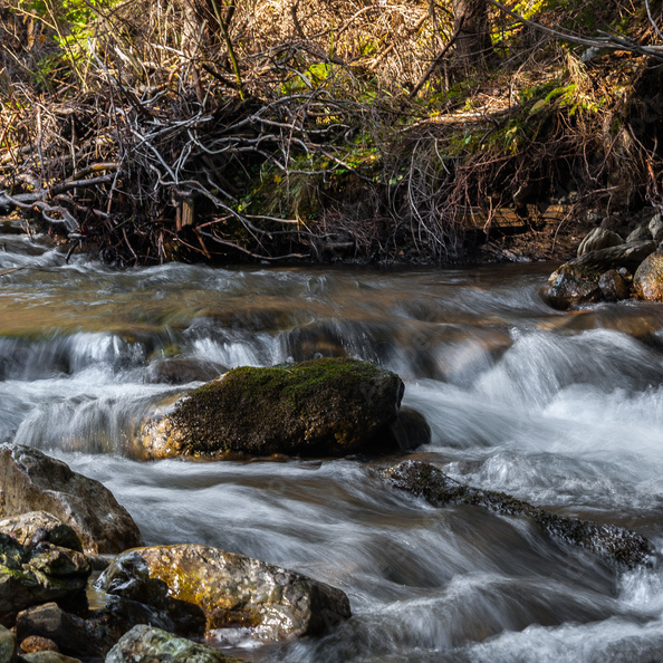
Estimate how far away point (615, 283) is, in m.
6.965
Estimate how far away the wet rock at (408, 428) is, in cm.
455.5
